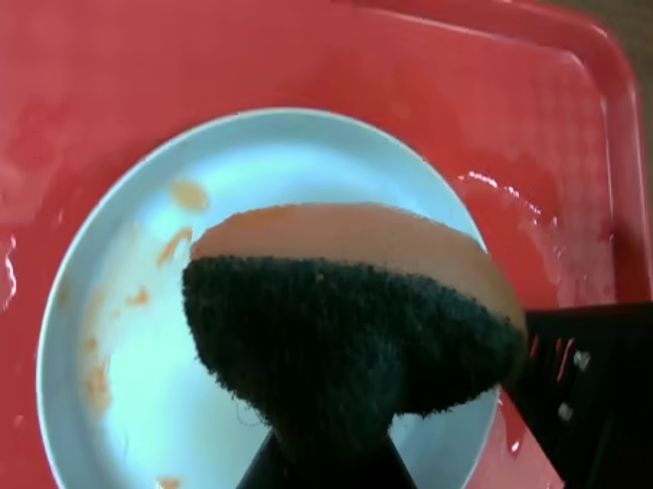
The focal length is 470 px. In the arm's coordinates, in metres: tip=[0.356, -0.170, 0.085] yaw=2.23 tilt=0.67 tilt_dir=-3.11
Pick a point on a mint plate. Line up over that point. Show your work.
Mint plate: pixel (144, 377)
Spot straight below the gripper: (223, 363)
Offset right in the image ≈ -0.028 m
Offset up in the image ≈ -0.004 m
Image right, in the arm's axes = (cos(yaw), sin(yaw)) = (cos(2.23), sin(2.23)) = (-0.612, 0.790)
Image up, in the arm's axes = (-sin(yaw), cos(yaw)) = (-0.790, -0.612)
Move = offset right × image right + offset up × image up = -0.028 × (-0.612, 0.790) + (-0.004) × (-0.790, -0.612) = (0.020, -0.020) m
New position = tip + move = (0.356, -0.170) + (0.020, -0.020) = (0.376, -0.190) m
Length of the move = √(0.020² + (-0.020)²) = 0.028 m
Lined up to begin with (within 0.02 m)? 0.028 ≥ 0.02, so no
